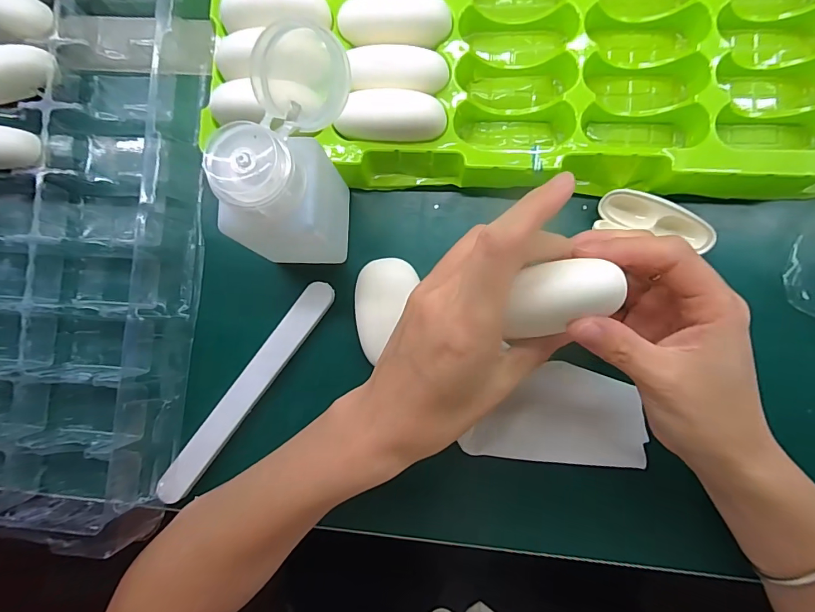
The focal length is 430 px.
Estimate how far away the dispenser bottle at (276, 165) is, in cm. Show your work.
Edges: (282, 21), (280, 263)
Actual size ≈ 13.0 cm
Apparent size = √((282 − 280)² + (263 − 21)²) = 242 px
Distance = focal length × actual size ÷ apparent size = 430 × 13.0 ÷ 242 = 23.1 cm
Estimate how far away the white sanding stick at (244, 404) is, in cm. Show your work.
Edges: (328, 284), (162, 502)
Actual size ≈ 17.9 cm
Apparent size = √((328 − 162)² + (502 − 284)²) = 274 px
Distance = focal length × actual size ÷ apparent size = 430 × 17.9 ÷ 274 = 28.1 cm
